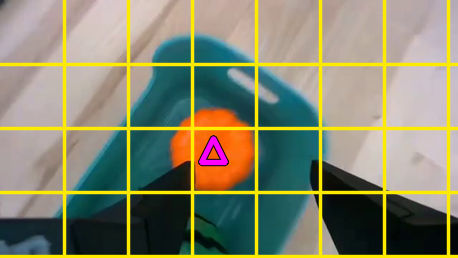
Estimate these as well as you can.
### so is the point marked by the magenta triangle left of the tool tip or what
Yes

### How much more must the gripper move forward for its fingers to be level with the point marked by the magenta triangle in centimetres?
About 4.3 centimetres, forward only.

